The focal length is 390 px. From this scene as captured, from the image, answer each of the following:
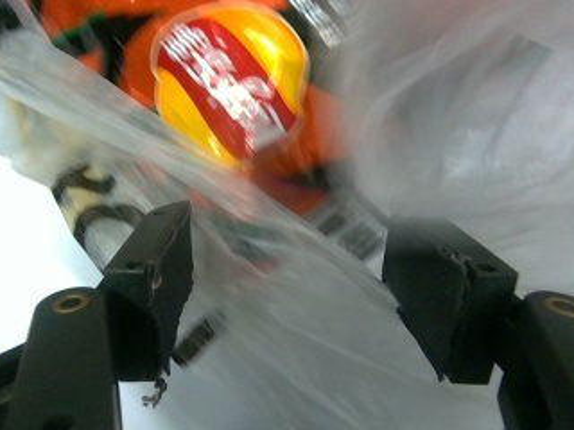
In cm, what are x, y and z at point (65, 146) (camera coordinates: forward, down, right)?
(12.8, -2.4, -7.6)

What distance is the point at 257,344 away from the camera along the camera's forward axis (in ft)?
0.351

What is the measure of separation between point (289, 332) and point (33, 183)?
11.4cm

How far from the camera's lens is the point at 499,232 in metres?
0.148

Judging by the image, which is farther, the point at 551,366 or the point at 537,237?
the point at 537,237

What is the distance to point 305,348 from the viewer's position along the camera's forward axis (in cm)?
10.8

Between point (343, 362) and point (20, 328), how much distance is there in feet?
0.346

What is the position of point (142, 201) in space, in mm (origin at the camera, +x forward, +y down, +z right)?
(114, -4, -44)

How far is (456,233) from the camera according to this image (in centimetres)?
8.6

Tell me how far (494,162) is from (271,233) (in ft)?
0.329

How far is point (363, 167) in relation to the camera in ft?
0.488

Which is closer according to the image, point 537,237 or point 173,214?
point 173,214

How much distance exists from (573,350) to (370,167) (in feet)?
0.325

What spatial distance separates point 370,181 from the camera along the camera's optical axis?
0.147 metres

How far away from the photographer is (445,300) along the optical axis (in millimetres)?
78

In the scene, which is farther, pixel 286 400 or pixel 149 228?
pixel 286 400

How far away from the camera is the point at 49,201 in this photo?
141mm

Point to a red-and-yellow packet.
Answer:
[230, 81]
